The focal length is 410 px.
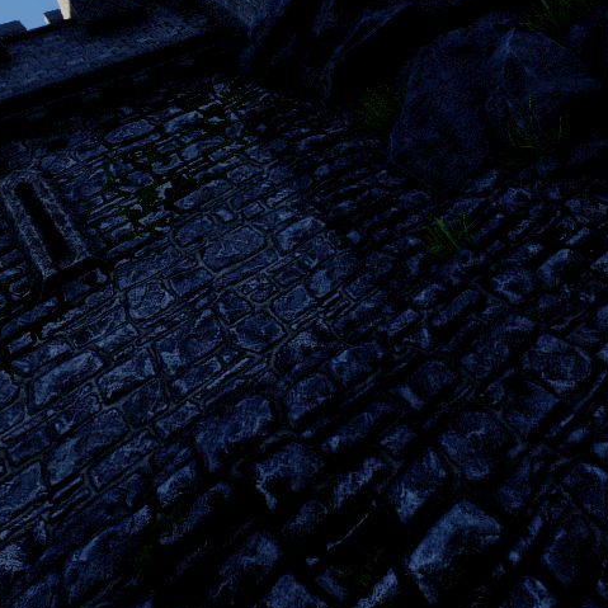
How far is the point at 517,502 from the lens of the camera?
345cm

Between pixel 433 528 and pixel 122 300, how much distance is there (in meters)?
4.39

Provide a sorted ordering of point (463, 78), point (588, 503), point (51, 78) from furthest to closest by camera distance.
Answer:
point (51, 78)
point (463, 78)
point (588, 503)

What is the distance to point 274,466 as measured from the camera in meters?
3.79

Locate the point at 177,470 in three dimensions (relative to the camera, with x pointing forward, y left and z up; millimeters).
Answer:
(4042, 1243, -1623)

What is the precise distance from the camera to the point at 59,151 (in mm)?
7086

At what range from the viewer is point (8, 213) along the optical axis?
6.12 metres

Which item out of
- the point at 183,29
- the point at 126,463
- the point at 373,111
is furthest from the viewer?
the point at 183,29

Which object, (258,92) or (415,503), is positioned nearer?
(415,503)

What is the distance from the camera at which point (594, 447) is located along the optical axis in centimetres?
369

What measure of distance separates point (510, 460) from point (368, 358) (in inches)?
63.8

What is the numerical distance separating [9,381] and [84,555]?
2.32 metres

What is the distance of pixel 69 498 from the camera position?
13.4 ft

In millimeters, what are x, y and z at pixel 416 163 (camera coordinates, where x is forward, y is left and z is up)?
(6279, -1769, 2213)

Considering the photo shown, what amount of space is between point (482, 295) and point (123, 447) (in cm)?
438

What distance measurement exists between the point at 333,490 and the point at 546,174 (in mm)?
5071

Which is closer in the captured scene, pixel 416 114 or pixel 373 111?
pixel 416 114

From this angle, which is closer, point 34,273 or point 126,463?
point 126,463

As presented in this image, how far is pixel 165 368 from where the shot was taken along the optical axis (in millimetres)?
4814

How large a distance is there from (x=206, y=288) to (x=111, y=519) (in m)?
2.76

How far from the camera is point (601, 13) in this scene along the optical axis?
19.7ft

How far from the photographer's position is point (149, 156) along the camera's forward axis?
22.9 ft

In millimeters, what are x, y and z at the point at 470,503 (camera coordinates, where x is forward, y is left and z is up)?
(3425, -1381, -1650)
